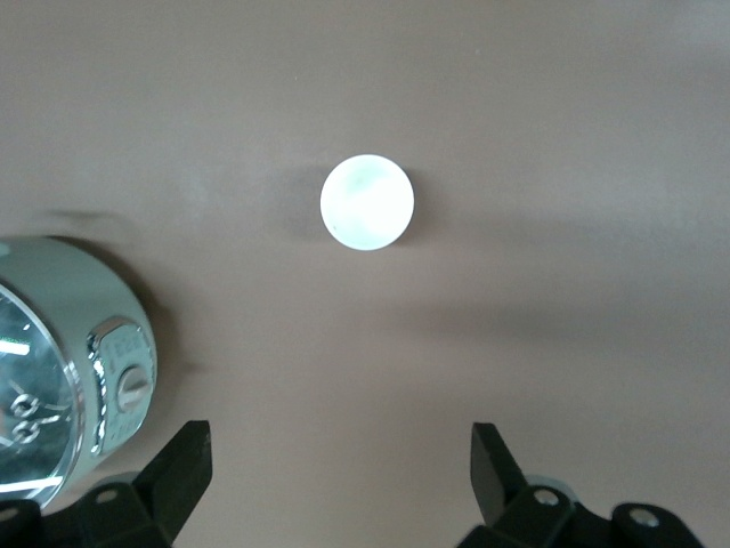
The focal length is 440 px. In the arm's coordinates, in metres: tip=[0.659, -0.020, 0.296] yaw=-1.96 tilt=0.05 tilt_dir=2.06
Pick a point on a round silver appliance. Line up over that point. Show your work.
Round silver appliance: pixel (69, 344)
Spot straight below the gripper: (367, 302)
Error right in the picture ≈ -0.232 m
Error up in the picture ≈ -0.007 m
Picture right, in the arm's axes = (cos(yaw), sin(yaw)) = (cos(-1.96), sin(-1.96)) = (-0.379, -0.925)
Picture up, in the arm's axes = (-sin(yaw), cos(yaw)) = (0.925, -0.379)
Move = error right × picture right + error up × picture up = -0.232 × (-0.379, -0.925) + (-0.007) × (0.925, -0.379) = (0.081, 0.217) m
Goal = tip + move = (0.659, -0.020) + (0.081, 0.217) = (0.740, 0.197) m
Length of the move = √(0.081² + 0.217²) = 0.232 m
Already lined up (within 0.02 m)? 0.232 ≥ 0.02, so no
